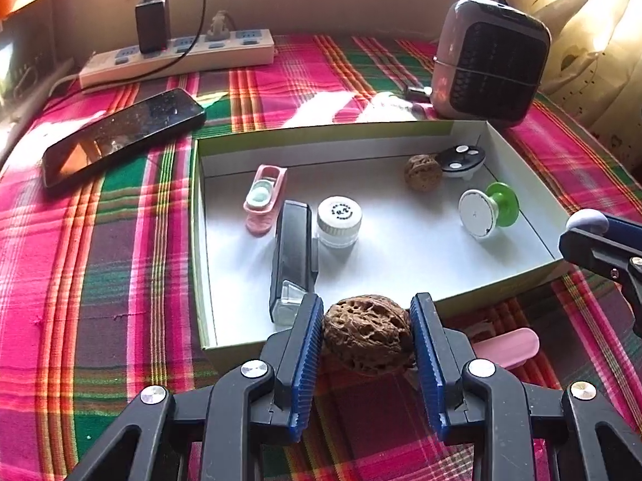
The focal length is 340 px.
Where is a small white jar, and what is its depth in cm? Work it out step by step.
Position in the image: (339, 221)
Endpoints: (339, 196), (339, 249)
Apparent size = 249 - 196 = 53 px
Physical size ~ 3.3 cm
Distance from the camera = focal length * physical size / apparent size = 340 * 3.3 / 53 = 21.2 cm
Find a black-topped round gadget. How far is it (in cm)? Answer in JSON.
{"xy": [460, 161], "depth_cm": 26.4}
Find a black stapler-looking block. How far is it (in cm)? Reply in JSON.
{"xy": [292, 261], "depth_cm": 16.5}
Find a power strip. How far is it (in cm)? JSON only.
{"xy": [182, 59], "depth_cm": 32.9}
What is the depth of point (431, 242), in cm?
22.6
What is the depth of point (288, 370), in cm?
7.7
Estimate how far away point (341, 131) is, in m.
0.243
